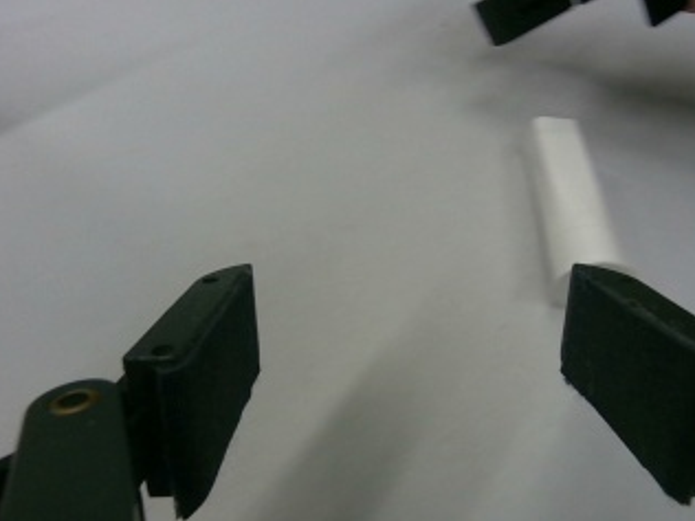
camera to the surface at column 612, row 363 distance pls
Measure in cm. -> Approximately 8.3 centimeters.
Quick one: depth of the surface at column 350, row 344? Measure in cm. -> It's 16.1 centimeters away.
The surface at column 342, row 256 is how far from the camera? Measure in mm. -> That's 185 millimeters.
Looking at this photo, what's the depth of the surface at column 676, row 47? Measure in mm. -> Roughly 304 millimeters.
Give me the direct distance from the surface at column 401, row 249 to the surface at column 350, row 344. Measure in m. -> Close to 0.047 meters.
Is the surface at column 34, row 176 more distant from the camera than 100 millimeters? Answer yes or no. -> Yes
